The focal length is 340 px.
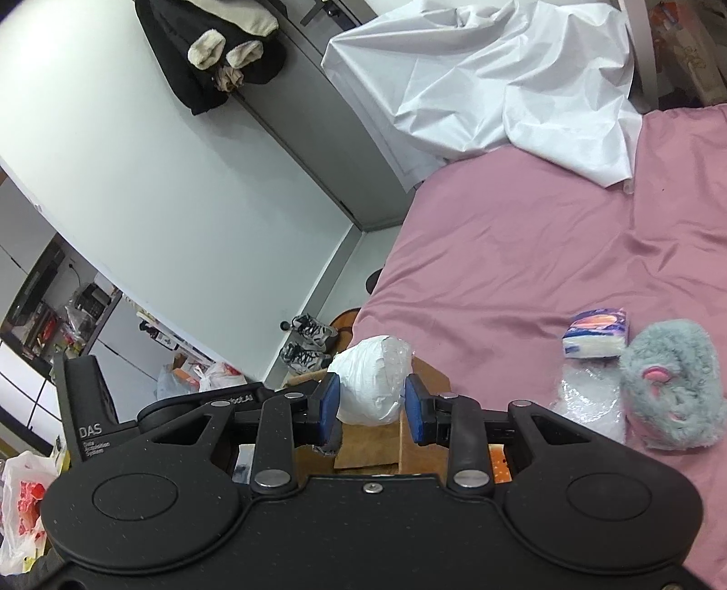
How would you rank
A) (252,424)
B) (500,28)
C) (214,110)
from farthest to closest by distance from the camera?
1. (214,110)
2. (500,28)
3. (252,424)

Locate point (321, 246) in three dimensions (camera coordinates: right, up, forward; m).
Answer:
(-0.238, 0.244, 1.559)

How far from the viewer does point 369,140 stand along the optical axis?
3.980 ft

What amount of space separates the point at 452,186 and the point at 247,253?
99.7 centimetres

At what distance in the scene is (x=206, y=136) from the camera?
45.06 inches

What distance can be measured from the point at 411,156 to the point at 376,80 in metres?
0.21

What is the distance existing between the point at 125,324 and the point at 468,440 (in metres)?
2.41

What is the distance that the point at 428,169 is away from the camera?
75.4 centimetres

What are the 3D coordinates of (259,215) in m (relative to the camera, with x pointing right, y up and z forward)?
(-0.473, 0.347, 1.340)

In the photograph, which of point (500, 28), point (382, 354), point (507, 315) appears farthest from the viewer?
point (500, 28)

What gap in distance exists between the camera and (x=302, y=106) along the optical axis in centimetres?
118.0

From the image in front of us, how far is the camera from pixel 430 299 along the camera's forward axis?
0.42 metres

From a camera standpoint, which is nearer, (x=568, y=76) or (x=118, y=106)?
(x=568, y=76)

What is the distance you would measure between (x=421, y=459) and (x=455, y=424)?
0.17 metres

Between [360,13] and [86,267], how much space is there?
2.51 metres

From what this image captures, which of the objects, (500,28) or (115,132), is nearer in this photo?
(500,28)

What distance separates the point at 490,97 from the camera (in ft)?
1.78

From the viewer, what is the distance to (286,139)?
137.1 cm

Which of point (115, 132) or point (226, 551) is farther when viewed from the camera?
point (115, 132)

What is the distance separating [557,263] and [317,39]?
1.08 metres

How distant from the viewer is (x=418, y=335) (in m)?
0.39

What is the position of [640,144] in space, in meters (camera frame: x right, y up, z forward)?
(0.346, 0.199, 0.300)

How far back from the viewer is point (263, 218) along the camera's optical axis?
135.2cm
